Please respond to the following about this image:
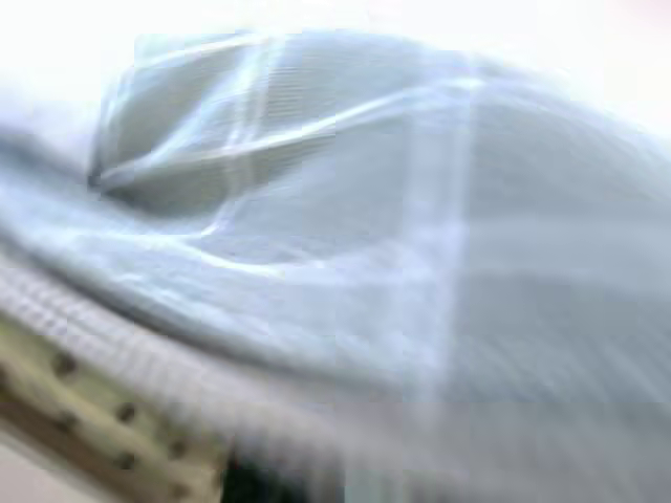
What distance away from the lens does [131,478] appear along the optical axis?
13.2 cm
